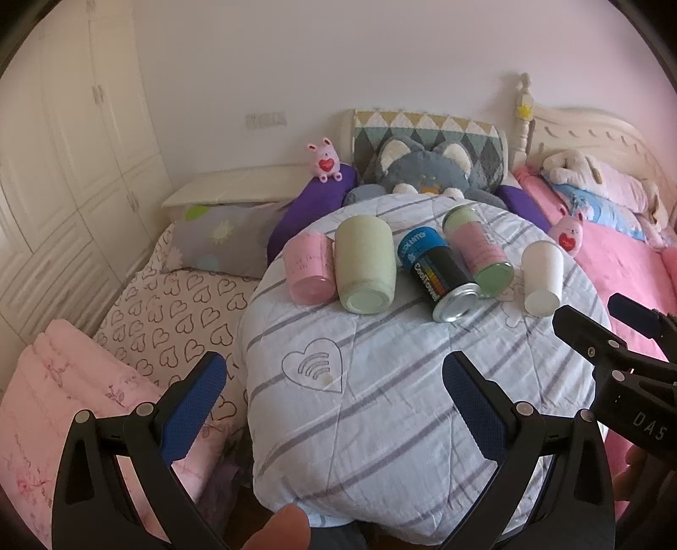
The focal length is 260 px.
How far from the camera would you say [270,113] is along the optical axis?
3.843ft

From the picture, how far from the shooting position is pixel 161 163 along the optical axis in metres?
1.50

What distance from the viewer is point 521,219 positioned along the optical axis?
42.9 cm

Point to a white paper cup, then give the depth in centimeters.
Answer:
(543, 277), 24.6 centimeters

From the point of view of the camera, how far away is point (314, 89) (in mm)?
1035

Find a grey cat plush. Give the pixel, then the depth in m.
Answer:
(423, 174), 0.866 m

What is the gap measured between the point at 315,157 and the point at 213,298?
65.7 centimetres

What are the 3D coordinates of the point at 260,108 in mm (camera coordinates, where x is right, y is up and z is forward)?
(-395, 921, 1159)

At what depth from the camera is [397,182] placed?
2.966ft

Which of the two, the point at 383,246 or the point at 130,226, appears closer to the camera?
the point at 383,246

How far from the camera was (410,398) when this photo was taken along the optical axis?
0.22m

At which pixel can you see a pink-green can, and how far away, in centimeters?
(480,252), 28.3 centimeters

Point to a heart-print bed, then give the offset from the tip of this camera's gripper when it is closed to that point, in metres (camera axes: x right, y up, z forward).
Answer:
(177, 305), offset (-0.633, -0.073, 0.796)

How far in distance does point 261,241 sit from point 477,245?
32.05 inches

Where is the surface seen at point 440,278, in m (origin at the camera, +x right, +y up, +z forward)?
(0.114, 0.001, 0.262)

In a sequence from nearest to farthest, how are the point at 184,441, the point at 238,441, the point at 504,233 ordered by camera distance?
the point at 184,441 < the point at 504,233 < the point at 238,441

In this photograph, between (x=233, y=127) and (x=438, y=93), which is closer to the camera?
(x=438, y=93)

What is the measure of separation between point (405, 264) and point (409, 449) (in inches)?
8.40

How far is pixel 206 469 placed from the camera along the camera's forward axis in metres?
0.42

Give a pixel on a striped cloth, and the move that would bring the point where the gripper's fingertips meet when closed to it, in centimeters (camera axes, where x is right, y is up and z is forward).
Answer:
(381, 381), offset (4.7, -6.6, 10.9)

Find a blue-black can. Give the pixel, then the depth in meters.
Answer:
(438, 273), 0.267 meters

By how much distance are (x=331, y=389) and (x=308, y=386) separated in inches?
0.90

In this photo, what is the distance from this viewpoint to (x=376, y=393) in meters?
0.23
